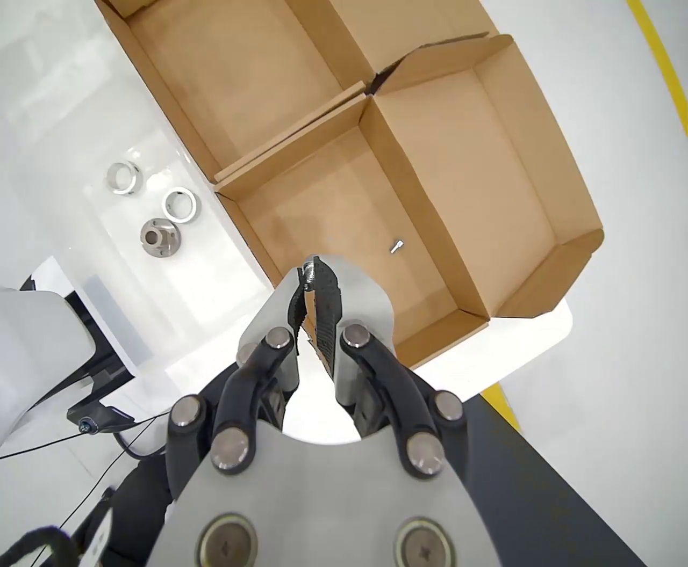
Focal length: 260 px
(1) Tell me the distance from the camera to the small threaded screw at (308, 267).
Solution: Approximately 5.1 in
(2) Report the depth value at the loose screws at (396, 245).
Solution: Approximately 14.4 in
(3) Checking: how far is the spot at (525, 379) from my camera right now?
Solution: Approximately 45.9 in
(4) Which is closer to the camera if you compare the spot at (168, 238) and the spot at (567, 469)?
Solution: The spot at (168, 238)
